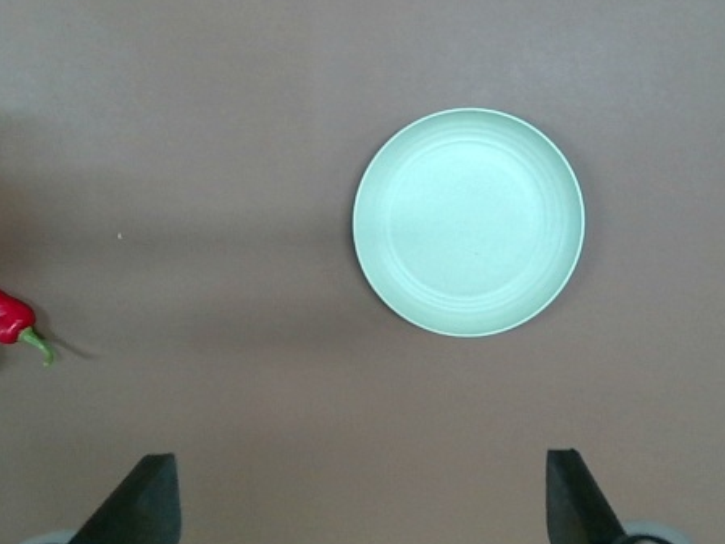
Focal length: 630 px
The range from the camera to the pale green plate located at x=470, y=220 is 618 millimetres.
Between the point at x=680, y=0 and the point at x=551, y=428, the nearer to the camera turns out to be the point at x=680, y=0.
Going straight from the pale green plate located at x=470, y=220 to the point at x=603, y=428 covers 265 millimetres.
